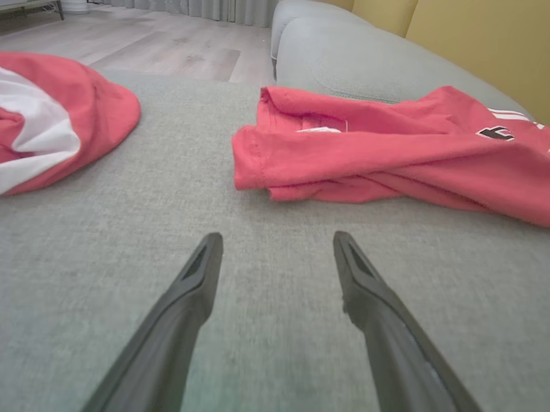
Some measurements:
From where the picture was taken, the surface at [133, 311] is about 12 centimetres away.
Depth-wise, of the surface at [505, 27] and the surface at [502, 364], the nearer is the surface at [502, 364].
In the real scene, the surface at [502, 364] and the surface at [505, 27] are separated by 108 centimetres, point to point.
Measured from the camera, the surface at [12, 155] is 15 centimetres away.
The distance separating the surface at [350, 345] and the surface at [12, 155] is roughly 20 centimetres.
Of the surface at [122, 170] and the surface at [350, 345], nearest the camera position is the surface at [350, 345].
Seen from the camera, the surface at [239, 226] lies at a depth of 16 centimetres.
